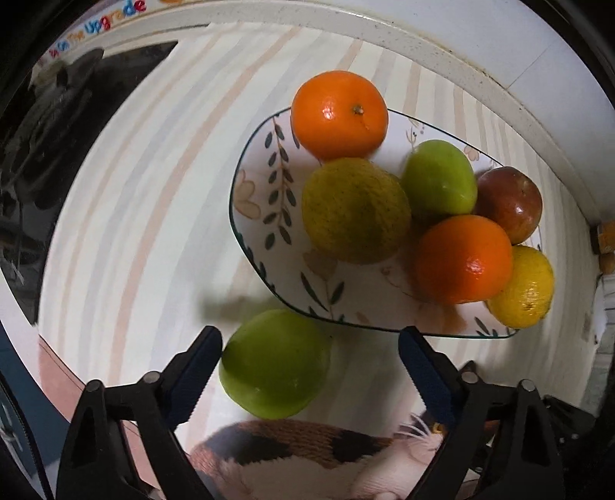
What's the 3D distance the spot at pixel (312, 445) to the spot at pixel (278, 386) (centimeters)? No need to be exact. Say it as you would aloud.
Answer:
Nine centimetres.
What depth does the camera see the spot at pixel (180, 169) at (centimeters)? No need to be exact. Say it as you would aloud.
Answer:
Fifteen centimetres.
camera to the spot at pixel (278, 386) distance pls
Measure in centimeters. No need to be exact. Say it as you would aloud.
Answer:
Nine centimetres.
